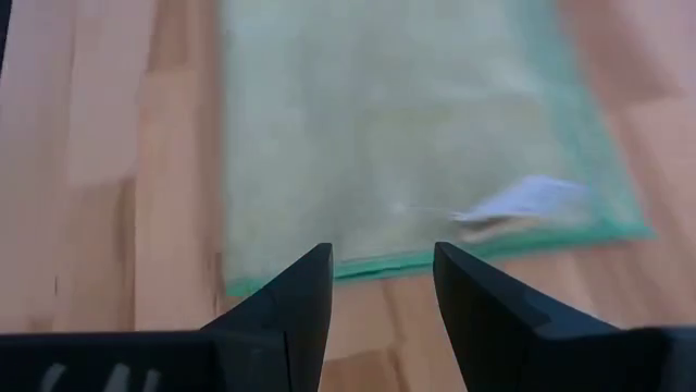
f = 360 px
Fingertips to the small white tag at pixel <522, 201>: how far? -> That's about 10.5 cm.
